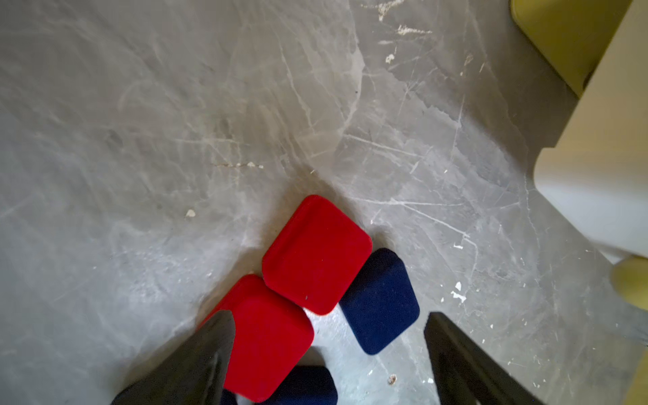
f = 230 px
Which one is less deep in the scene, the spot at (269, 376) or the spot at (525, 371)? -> spot at (269, 376)
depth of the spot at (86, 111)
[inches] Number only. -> 4
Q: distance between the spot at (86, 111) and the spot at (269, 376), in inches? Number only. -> 7
